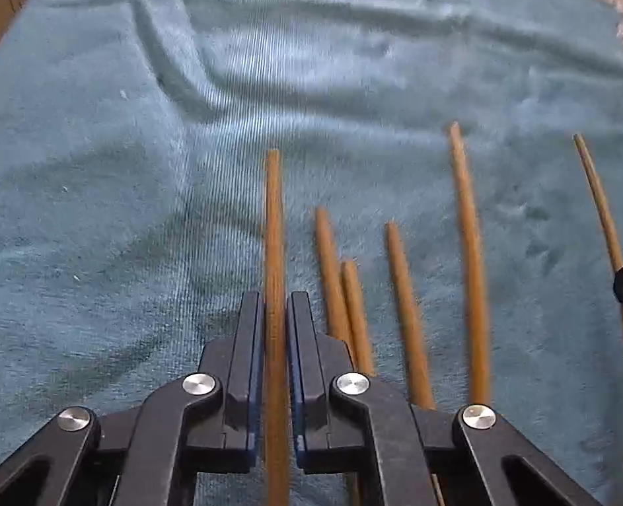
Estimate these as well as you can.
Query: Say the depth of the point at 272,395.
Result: 12.9 centimetres.
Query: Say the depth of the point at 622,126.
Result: 24.9 centimetres.
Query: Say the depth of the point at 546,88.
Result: 23.9 centimetres.
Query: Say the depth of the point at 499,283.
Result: 17.3 centimetres.
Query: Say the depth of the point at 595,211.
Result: 20.5 centimetres.
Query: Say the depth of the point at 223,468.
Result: 6.9 centimetres.
